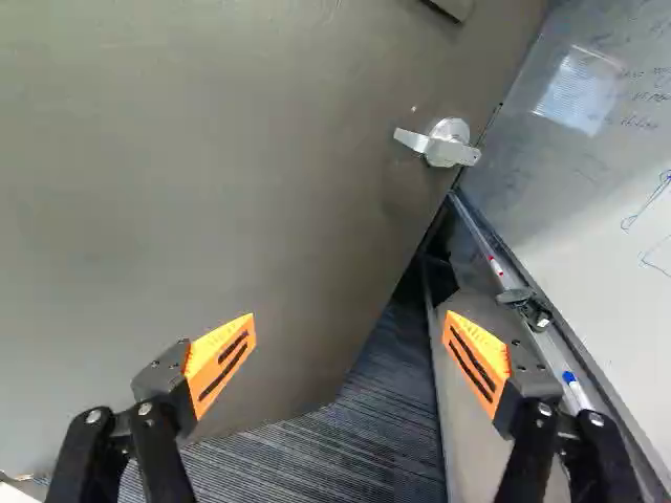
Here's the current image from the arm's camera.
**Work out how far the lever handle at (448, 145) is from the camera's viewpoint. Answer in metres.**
0.379

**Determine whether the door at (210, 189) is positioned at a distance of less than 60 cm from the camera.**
Yes.

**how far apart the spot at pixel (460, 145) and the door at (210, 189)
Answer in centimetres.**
38.4

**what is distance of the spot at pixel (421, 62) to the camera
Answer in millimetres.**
359

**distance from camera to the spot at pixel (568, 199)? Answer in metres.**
0.764

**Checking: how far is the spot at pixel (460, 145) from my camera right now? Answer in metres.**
0.386

